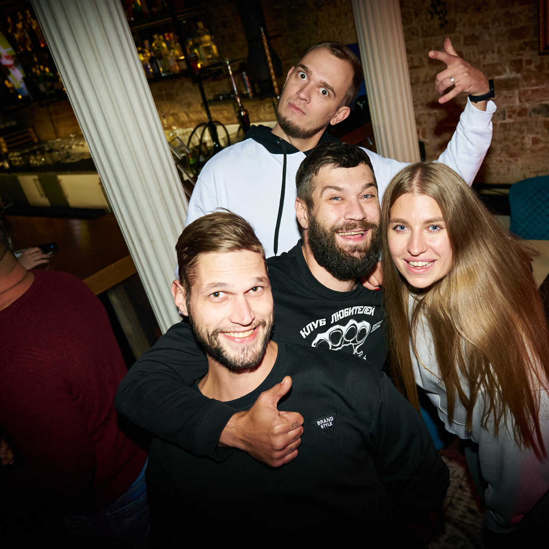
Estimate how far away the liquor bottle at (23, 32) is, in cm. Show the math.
Edges: (17, 12), (31, 51)
True size: about 40.8 cm
Apparent size = sqrt((31 - 17)^2 + (51 - 12)^2) = 41 px
Focal length: about 550 px
Distance = focal length * true size / apparent size = 550 * 40.8 / 41 = 547.3 cm
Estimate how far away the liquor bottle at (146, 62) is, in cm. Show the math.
Edges: (140, 47), (150, 78)
True size: about 28.2 cm
Apparent size = sqrt((150 - 140)^2 + (78 - 47)^2) = 33 px
Distance = focal length * true size / apparent size = 550 * 28.2 / 33 = 470.0 cm
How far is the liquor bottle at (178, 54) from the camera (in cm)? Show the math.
Edges: (170, 33), (183, 70)
True size: about 32.2 cm
Apparent size = sqrt((183 - 170)^2 + (70 - 33)^2) = 39 px
Distance = focal length * true size / apparent size = 550 * 32.2 / 39 = 454.1 cm
